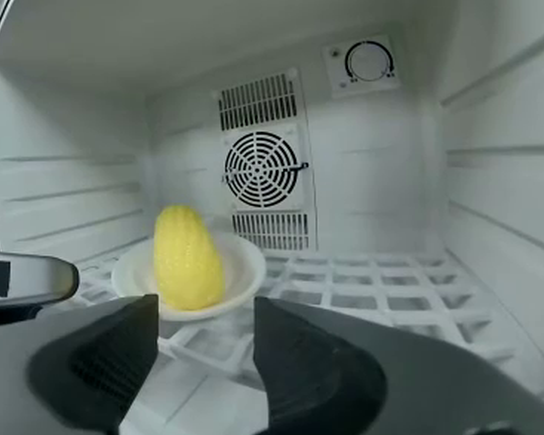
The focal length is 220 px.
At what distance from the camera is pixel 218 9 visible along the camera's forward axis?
133 mm

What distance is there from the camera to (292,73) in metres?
0.206

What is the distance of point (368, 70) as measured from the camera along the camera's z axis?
0.188 metres

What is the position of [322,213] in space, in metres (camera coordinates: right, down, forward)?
(0.052, -0.003, 0.237)

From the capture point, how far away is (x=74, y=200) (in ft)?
0.600

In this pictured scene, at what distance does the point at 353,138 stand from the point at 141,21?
21.9 cm

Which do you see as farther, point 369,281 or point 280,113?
point 280,113

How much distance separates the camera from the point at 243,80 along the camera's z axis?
0.220 m

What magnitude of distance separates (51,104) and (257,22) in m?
0.230

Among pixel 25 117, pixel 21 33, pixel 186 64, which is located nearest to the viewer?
pixel 21 33

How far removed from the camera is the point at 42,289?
0.244 feet

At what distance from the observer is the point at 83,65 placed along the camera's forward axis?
0.144 meters

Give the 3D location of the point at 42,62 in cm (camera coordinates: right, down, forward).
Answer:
(-21.3, -14.7, 10.8)

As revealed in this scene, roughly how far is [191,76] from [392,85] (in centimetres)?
22.3

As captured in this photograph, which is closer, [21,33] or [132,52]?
[21,33]

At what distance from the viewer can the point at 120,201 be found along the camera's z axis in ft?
0.806

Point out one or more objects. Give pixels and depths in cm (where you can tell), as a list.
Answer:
- white bowl (236, 283)
- round fan vent (263, 169): 23.7 cm
- yellow corn (187, 255)
- dial (369, 61): 18.5 cm
- wire shelf (392, 287)

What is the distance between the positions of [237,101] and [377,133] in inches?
5.85
